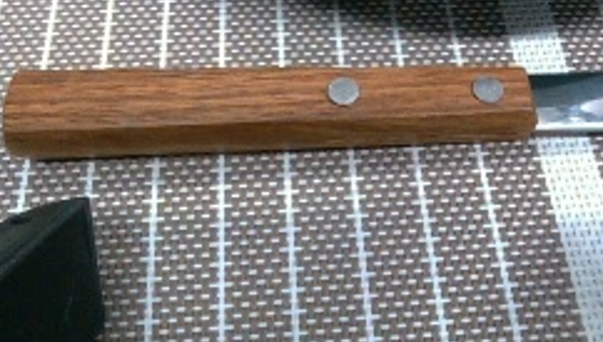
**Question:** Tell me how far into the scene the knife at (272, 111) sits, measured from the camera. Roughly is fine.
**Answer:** The depth is 0.10 m.

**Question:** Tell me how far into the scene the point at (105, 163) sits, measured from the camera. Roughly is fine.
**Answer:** The depth is 0.11 m.

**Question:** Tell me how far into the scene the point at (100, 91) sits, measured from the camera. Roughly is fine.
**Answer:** The depth is 0.10 m.

